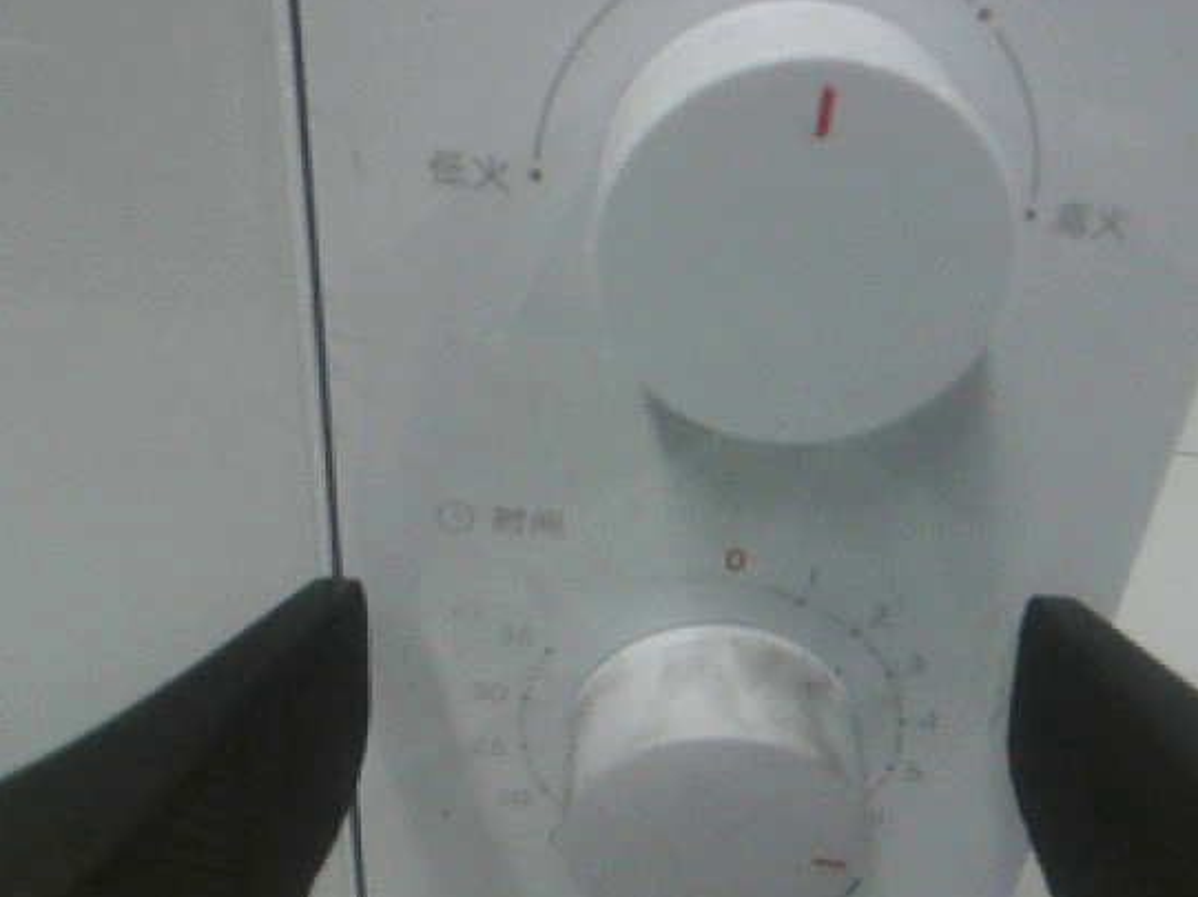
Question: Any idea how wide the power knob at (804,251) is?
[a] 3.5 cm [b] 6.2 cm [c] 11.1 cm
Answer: a

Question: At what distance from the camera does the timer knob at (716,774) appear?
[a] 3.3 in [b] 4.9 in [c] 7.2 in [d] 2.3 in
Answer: b

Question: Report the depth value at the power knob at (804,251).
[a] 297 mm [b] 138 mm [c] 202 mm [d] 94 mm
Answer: d

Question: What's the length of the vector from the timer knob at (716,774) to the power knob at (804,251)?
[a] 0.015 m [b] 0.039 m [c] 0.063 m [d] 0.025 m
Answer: c

